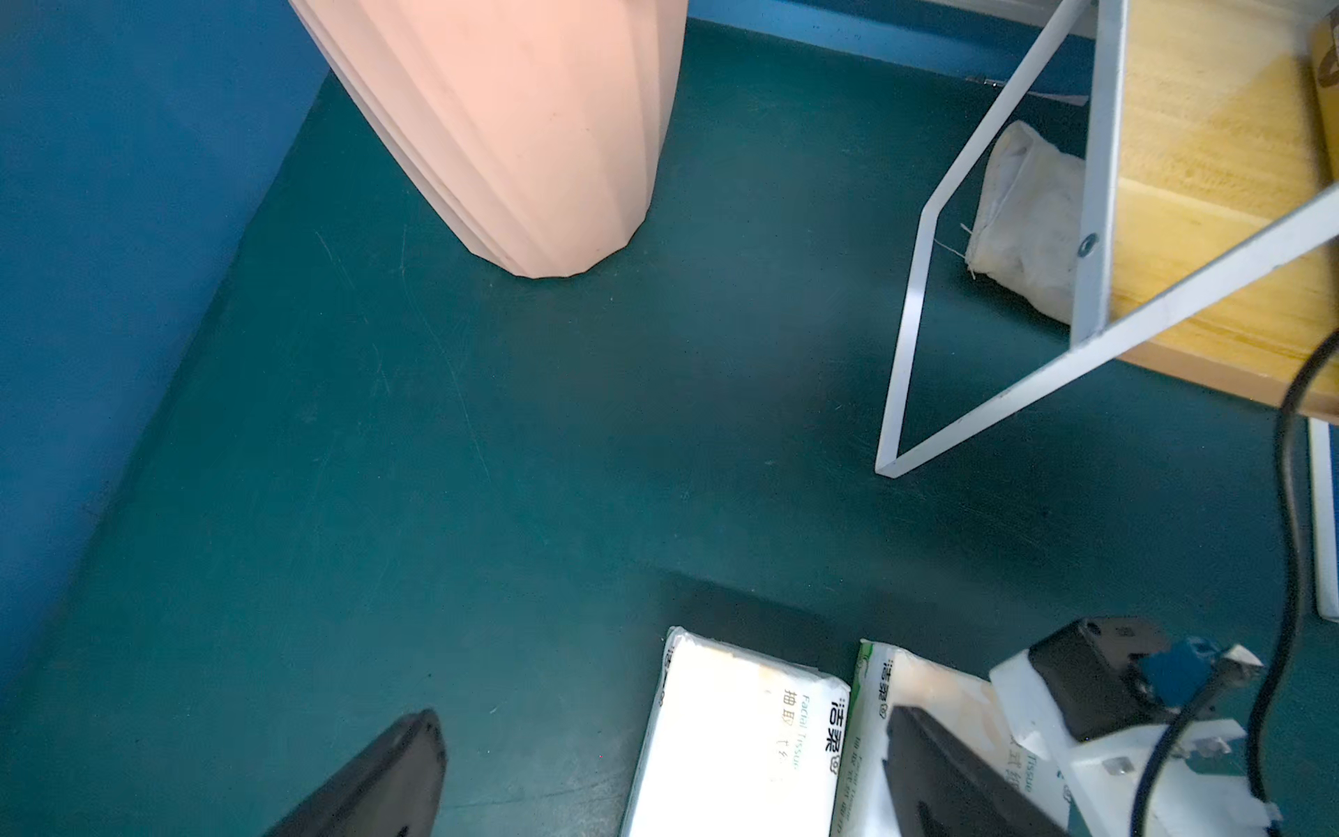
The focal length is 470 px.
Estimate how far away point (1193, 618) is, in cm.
27.9
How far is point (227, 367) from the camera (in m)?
0.298
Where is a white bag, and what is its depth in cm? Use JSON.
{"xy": [1029, 225], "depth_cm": 32.3}
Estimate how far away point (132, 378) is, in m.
0.280
